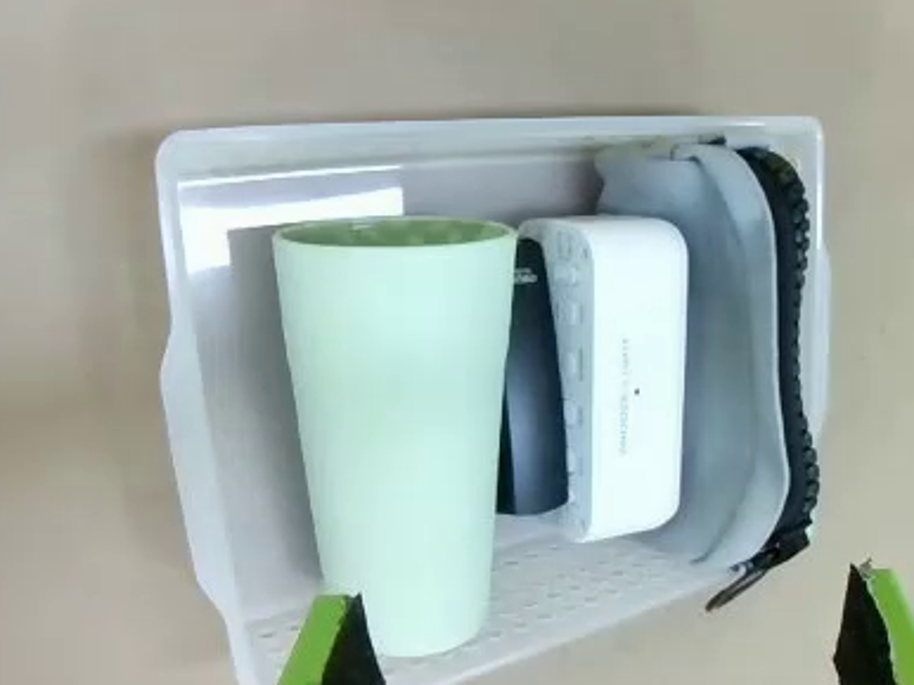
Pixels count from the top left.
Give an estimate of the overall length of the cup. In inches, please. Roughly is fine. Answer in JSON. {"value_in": 6}
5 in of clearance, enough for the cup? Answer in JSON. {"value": true}
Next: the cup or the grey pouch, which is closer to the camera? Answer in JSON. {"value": "cup"}
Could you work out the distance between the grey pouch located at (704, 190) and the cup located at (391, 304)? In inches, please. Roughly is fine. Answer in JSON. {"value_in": 5}
